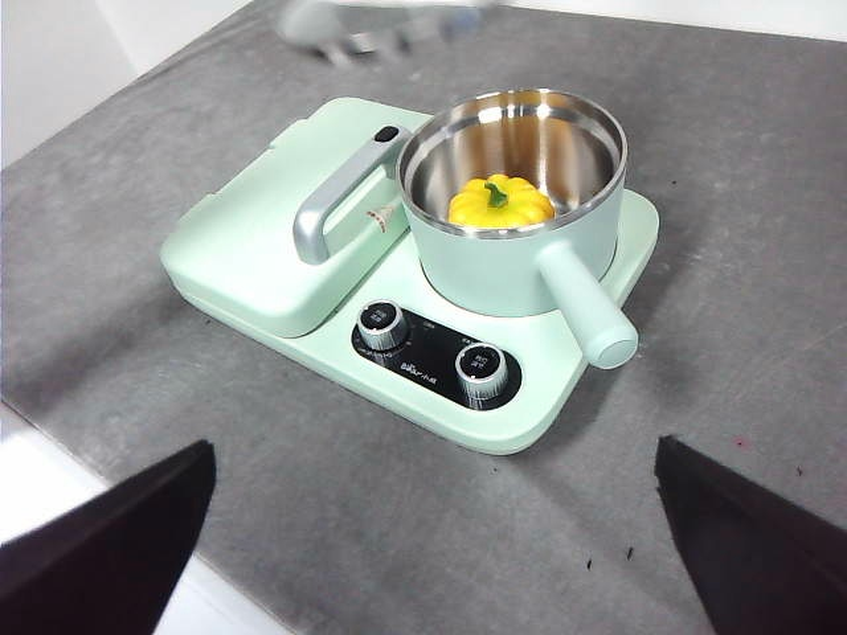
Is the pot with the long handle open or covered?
The pot is open, with no lid on it.
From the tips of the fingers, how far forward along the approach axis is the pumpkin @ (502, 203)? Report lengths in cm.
Around 29.4 centimetres to go.
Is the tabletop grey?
Yes, it is grey.
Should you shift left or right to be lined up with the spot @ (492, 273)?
The answer is right.
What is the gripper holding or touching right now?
The gripper is not holding or touching anything.
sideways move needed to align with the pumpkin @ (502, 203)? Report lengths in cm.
4.5 centimetres right, more or less.
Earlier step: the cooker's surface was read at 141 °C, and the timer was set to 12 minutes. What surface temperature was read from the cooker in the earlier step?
141 °C
